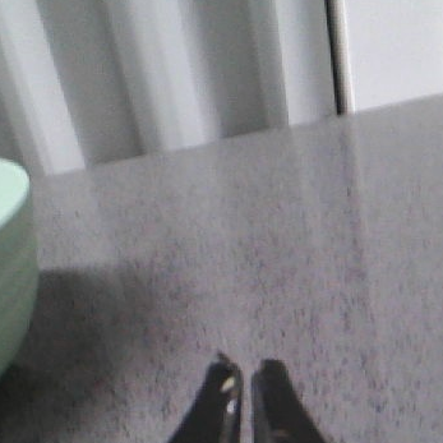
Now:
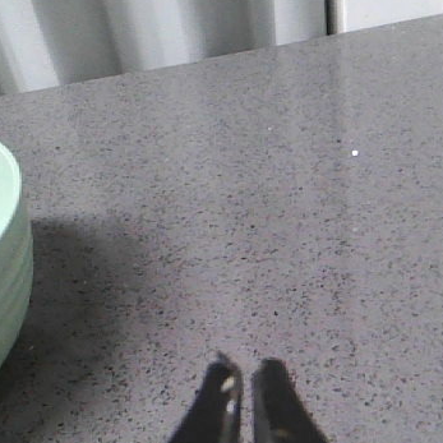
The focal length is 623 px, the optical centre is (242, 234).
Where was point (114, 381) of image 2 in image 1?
[114, 400]
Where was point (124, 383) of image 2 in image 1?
[124, 402]
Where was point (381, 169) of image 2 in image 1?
[390, 211]
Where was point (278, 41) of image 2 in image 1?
[291, 121]
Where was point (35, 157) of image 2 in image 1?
[54, 222]
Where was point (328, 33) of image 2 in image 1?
[338, 112]
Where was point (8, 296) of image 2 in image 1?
[7, 295]
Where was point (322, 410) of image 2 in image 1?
[330, 416]
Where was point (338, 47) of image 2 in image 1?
[348, 122]
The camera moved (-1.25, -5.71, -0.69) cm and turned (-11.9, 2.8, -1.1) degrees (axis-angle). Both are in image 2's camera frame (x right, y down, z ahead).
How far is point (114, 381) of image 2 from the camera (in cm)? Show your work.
Match in image 1: (114, 400)
Lens distortion: small
Without the rotation = (114, 400) rotated by (11.9, -2.8, 1.1) degrees = (85, 265)
Shift in y = 265 - 381 = -116 px
Pixels from centre = 265 - 234 = 31 px
Depth = (focal length · move down - pixels from centre · move ahead) / shift = (623 · (-5.71) - 31 · (-0.69)) / (-116) = (-3557.33 - (-21.39)) / (-116) = -3535.94 / (-116) = 30.5 cm
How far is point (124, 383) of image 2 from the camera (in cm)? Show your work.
Match in image 1: (124, 402)
Lens distortion: small
Without the rotation = (124, 402) rotated by (11.9, -2.8, 1.1) degrees = (95, 267)
Shift in y = 267 - 383 = -116 px
Pixels from centre = 267 - 234 = 33 px
Depth = (focal length · move down - pixels from centre · move ahead) / shift = (623 · (-5.71) - 33 · (-0.69)) / (-116) = (-3557.33 - (-22.77)) / (-116) = -3534.56 / (-116) = 30.5 cm
